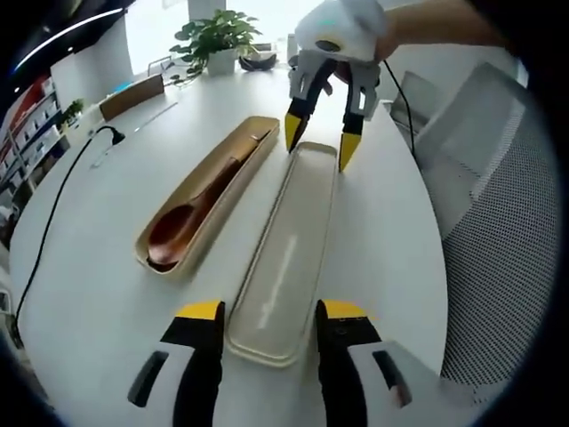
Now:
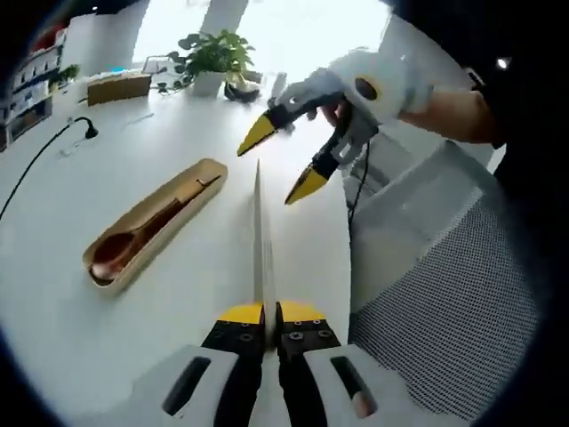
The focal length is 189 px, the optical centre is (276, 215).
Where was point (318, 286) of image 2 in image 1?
[405, 222]
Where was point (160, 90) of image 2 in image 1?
[175, 82]
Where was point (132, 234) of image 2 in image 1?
[191, 205]
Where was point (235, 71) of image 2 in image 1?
[244, 44]
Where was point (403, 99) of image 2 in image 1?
moved
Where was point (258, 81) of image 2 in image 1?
[269, 49]
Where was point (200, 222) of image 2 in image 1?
[266, 177]
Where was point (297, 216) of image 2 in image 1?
[363, 155]
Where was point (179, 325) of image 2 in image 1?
[267, 295]
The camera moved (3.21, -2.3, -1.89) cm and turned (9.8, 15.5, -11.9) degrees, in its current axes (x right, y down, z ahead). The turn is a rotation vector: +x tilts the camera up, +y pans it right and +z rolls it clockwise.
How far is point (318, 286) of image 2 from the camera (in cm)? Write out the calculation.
In image 1: (405, 222)
Lens distortion: too large to triangulate
Estimated depth ≈ 21.2 cm
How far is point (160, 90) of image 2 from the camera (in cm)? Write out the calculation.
In image 1: (175, 82)
Lens distortion: too large to triangulate
Estimated depth ≈ 52.9 cm
